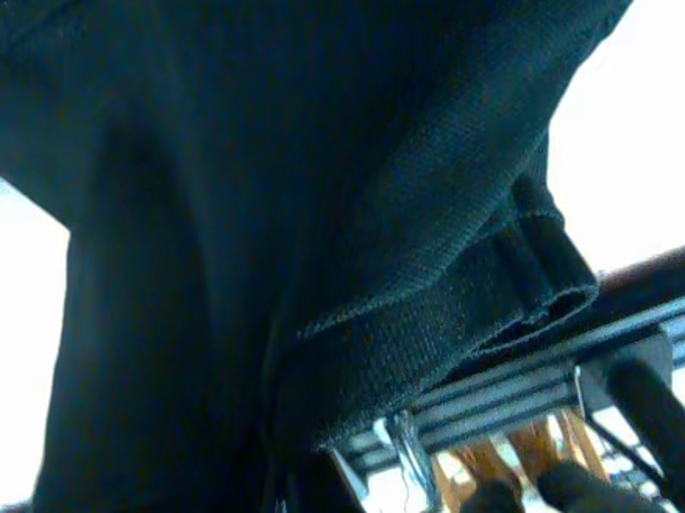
### Nearer to camera: the spot at pixel (603, 169), or the spot at pixel (632, 353)?
The spot at pixel (603, 169).

### What's the depth of the spot at pixel (607, 360) in this frame, in cm? Roughly is fine.
26 centimeters.

### Relative to the spot at pixel (244, 479), how far back does the spot at pixel (568, 178) sit, in cm? Roughly is fine.
15 centimeters.

### If I'm looking through this camera, how far away is the spot at pixel (615, 214), in cm? Roughly is fine.
24 centimeters.

### Can you measure the spot at pixel (632, 353) to the spot at pixel (244, 479), in cm? Roughly is fine.
25 centimeters.

### What's the depth to the spot at pixel (3, 264), in cm? Roughly is fine.
19 centimeters.

### How far is the spot at pixel (607, 360) located from the spot at pixel (568, 178), in cm? Roughly is fine.
10 centimeters.

### What's the straight distance from the spot at pixel (603, 169) over to the spot at pixel (3, 264), in cm? Roughly is fine.
25 centimeters.

